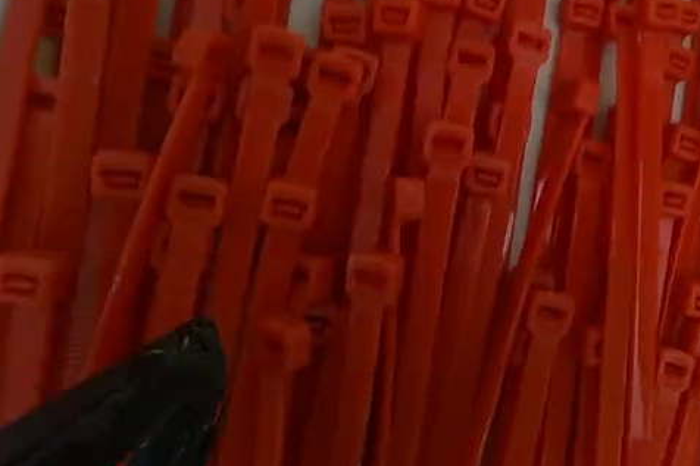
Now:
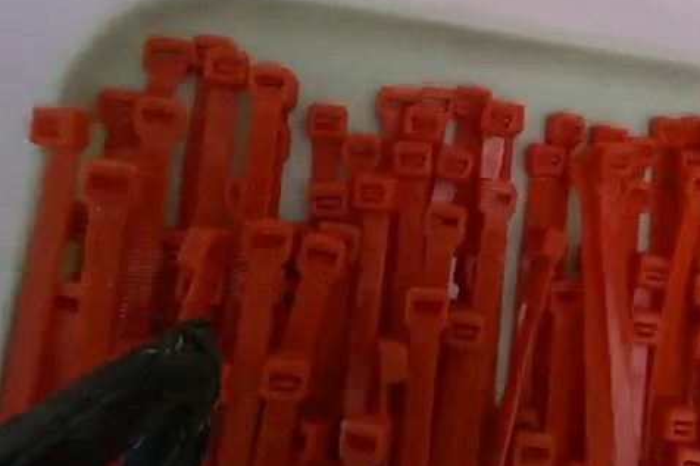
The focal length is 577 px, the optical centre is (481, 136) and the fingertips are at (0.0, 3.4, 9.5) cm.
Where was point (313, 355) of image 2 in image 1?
[321, 182]
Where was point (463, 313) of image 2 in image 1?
[487, 157]
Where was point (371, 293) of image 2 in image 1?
[387, 125]
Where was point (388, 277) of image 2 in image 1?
[407, 109]
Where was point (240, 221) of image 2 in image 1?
[244, 28]
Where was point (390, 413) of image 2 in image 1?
[402, 251]
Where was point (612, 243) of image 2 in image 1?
[649, 105]
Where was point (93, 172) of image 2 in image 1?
out of view
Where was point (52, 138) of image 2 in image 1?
out of view
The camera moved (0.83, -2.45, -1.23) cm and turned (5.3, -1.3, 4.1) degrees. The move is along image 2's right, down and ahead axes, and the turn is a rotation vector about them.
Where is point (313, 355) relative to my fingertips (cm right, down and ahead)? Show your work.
Match in image 1: (321, 182)
Lens distortion: small
Without the rotation = (321, 182) rotated by (-5.3, 1.3, -4.1) degrees = (339, 247)
Disparity in y = 247 - 355 = -108 px
Pixels from centre = 247 - 136 = 111 px
Depth = (focal length * move down - pixels from centre * move ahead) / disparity = (577 * (-2.45) - 111 * (-1.23)) / (-108) = (-1413.65 - (-136.53)) / (-108) = -1277.12 / (-108) = 11.8 cm
Right of the camera = (x - centre x) * depth / focal length = (313 - 481) * 11.8 / 577 = -3.4 cm
Down from the camera = (y - centre y) * depth / focal length = (355 - 136) * 11.8 / 577 = 4.5 cm
Offset = (right, down, depth) - fingertips = (-3.4, 4.5, 11.8) - (0.0, 3.4, 9.5) = (-3.4, 1.1, 2.3) cm
Between the fingers? no
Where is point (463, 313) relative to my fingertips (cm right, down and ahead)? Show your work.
Match in image 1: (487, 157)
Lens distortion: small
Without the rotation = (487, 157) rotated by (-5.3, 1.3, -4.1) degrees = (504, 210)
Disparity in y = 210 - 313 = -103 px
Pixels from centre = 210 - 136 = 74 px
Depth = (focal length * move down - pixels from centre * move ahead) / disparity = (577 * (-2.45) - 74 * (-1.23)) / (-103) = (-1413.65 - (-91.02)) / (-103) = -1322.63 / (-103) = 12.8 cm
Right of the camera = (x - centre x) * depth / focal length = (463 - 481) * 12.8 / 577 = -0.4 cm
Down from the camera = (y - centre y) * depth / focal length = (313 - 136) * 12.8 / 577 = 3.9 cm
Offset = (right, down, depth) - fingertips = (-0.4, 3.9, 12.8) - (0.0, 3.4, 9.5) = (-0.4, 0.5, 3.3) cm
Between the fingers? no
